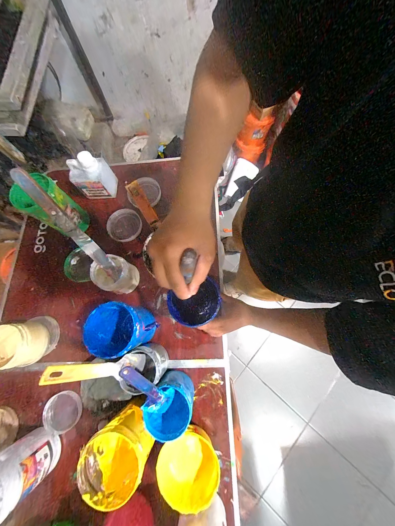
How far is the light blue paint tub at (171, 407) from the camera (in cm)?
39.0
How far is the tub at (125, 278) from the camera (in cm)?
46.6
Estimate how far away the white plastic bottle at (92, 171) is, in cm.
52.8
